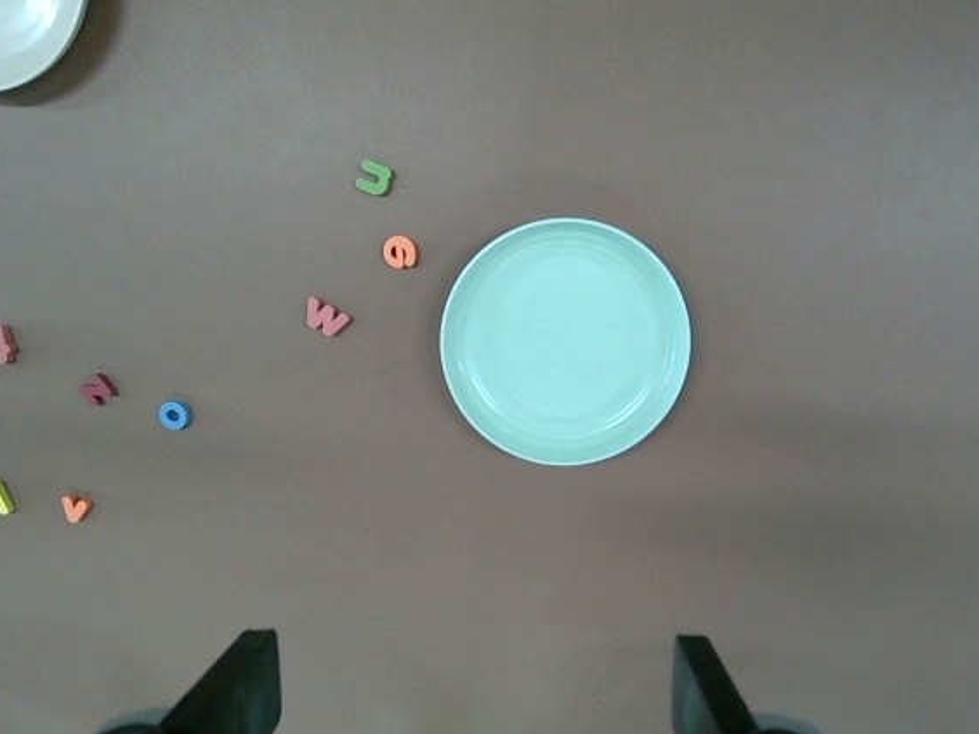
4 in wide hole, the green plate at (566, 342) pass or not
no
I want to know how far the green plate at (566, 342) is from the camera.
55.3 cm
